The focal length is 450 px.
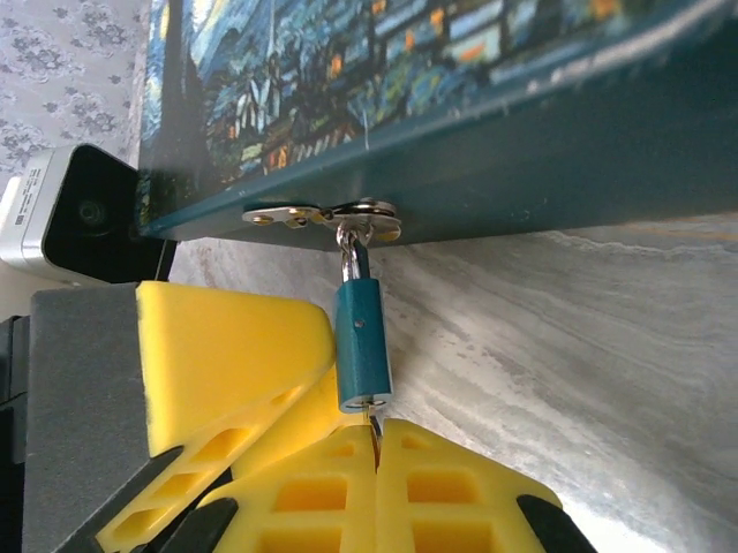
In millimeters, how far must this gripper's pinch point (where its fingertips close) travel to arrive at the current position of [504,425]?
46

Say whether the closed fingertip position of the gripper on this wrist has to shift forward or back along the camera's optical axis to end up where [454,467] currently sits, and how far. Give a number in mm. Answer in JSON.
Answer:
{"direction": "back", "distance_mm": 21}

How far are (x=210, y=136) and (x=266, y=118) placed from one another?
0.027 metres

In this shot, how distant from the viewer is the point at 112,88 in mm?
593

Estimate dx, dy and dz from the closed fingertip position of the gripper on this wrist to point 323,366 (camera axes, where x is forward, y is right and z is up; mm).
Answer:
(2, -11, 16)

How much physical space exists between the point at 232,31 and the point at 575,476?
0.428ft

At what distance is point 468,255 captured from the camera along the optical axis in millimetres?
136

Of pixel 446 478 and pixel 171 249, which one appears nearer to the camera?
pixel 446 478

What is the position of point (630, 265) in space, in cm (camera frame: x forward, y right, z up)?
(10.1, 5.9, 0.3)

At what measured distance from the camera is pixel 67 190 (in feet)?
0.447

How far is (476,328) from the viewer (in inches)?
5.20

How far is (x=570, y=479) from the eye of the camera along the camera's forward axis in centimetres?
10.8

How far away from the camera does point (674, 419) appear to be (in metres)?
0.092

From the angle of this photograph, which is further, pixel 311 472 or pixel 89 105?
pixel 89 105

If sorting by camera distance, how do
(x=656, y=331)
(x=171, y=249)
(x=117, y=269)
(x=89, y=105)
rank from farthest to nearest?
1. (x=89, y=105)
2. (x=171, y=249)
3. (x=117, y=269)
4. (x=656, y=331)

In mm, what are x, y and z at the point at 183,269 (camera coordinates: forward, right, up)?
(343, -142, 6)

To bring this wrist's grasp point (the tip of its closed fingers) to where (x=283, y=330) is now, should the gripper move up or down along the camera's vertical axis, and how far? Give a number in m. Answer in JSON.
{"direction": "up", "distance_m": 0.024}

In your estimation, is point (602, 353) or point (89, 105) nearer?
point (602, 353)

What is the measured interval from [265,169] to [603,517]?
10.6cm

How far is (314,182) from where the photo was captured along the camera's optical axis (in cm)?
7.9

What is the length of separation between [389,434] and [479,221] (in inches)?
2.15

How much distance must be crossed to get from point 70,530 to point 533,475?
0.101m

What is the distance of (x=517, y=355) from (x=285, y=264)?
0.434ft

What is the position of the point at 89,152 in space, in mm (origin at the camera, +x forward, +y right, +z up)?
(143, -90, 40)

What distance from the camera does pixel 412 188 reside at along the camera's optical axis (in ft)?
0.266

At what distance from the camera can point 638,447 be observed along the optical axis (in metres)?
0.097

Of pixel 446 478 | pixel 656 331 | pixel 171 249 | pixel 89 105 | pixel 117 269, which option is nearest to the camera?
pixel 446 478
